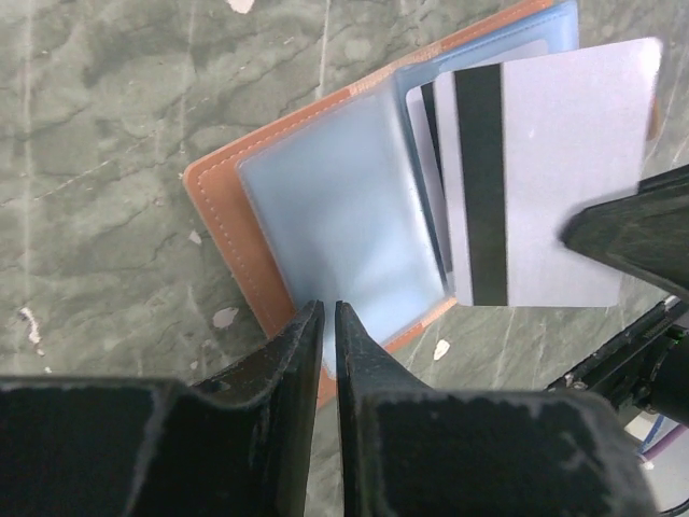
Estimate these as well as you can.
Q1. The point at (x=178, y=124) — depth? (in centimeters)
A1. roughly 11.7 cm

Q2. Roughly how far is the point at (x=530, y=254) from the point at (x=370, y=119) in the actual scene? (in centimeters)
A2. roughly 7.0 cm

Q3. Checking: how far is the point at (x=370, y=119) from my camera right now? (in centimeters)
A3. roughly 13.7 cm

Q4. The point at (x=211, y=240) — depth? (in centimeters)
A4. roughly 13.1 cm

Q5. Which is closer: the point at (x=207, y=131), the point at (x=480, y=256)?
A5. the point at (x=207, y=131)

Q6. Checking: how far is the point at (x=530, y=254) from my camera right now? (in centimeters)
A6. roughly 14.3 cm

Q7. Can you tell how far the point at (x=497, y=38) is from the camera? (in centimeters)
A7. roughly 15.0 cm

Q8. In the actual world, the point at (x=211, y=240) is how far from the point at (x=497, y=38)? (in centimeters)
A8. roughly 12.3 cm

